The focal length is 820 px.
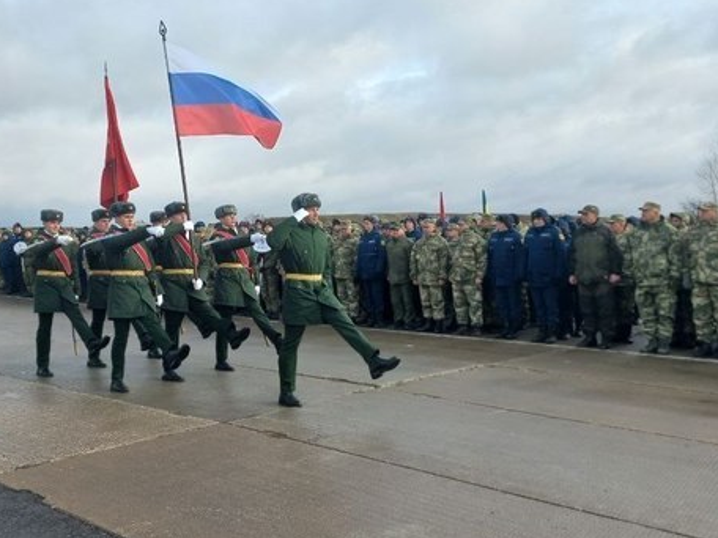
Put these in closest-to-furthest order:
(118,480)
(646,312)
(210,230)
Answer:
(118,480) → (646,312) → (210,230)

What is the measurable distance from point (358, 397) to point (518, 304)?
4720 mm

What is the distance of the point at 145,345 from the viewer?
977 centimetres

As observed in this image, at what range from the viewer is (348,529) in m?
4.37

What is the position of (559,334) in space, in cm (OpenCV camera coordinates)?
(270, 88, 1149)

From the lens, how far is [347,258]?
13.6 m

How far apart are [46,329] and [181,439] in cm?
359

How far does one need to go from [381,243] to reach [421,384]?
16.6 ft

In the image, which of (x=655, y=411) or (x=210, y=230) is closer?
(x=655, y=411)

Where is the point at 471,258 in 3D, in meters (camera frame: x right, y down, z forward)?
(1.59, -0.15, 11.91)

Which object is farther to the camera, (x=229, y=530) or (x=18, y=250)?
(x=18, y=250)

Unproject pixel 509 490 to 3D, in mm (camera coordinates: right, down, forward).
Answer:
(886, 1317, 5072)

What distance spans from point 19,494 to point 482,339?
7853 mm

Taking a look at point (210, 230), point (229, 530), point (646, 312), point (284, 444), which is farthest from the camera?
point (210, 230)

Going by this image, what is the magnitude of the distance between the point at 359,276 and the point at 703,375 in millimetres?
5821

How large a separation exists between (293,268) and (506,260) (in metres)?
4.99

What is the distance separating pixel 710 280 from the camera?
9804 mm

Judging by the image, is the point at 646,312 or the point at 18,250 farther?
the point at 646,312

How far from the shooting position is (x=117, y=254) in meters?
7.84

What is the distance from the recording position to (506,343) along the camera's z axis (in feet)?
36.7

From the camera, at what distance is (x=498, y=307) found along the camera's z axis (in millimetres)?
12171

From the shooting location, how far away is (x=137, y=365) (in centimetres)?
954

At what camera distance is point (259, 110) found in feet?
32.3
